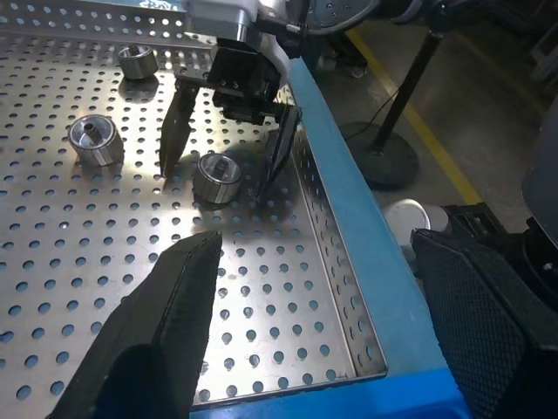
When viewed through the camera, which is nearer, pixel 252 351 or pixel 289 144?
pixel 252 351

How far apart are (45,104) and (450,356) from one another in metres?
0.353

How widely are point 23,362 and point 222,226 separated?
13.5cm

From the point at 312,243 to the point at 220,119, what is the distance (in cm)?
15.9

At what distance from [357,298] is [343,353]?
0.033 metres

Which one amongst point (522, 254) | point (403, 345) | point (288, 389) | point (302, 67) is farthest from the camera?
point (302, 67)

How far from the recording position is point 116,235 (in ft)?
0.742

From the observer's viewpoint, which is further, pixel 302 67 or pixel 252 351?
pixel 302 67

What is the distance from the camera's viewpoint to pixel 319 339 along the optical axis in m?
0.207

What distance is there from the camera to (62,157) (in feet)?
0.858

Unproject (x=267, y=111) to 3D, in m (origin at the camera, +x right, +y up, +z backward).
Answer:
(-0.011, 0.081, -0.264)

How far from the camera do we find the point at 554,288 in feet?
0.908

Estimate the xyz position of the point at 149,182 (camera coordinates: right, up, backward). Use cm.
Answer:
(-10.1, 2.4, -25.9)

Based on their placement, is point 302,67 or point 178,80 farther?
point 302,67

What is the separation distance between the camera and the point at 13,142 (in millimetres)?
261

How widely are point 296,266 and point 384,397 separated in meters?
0.100

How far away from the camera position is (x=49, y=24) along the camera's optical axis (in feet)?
1.171

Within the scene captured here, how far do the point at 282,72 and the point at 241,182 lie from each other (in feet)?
0.307

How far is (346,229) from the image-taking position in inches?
10.35

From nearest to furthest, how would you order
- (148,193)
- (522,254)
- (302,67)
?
(148,193), (522,254), (302,67)

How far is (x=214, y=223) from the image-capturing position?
9.66 inches

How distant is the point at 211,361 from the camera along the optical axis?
7.49 inches

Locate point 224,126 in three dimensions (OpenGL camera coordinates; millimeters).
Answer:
(-54, 84, -321)
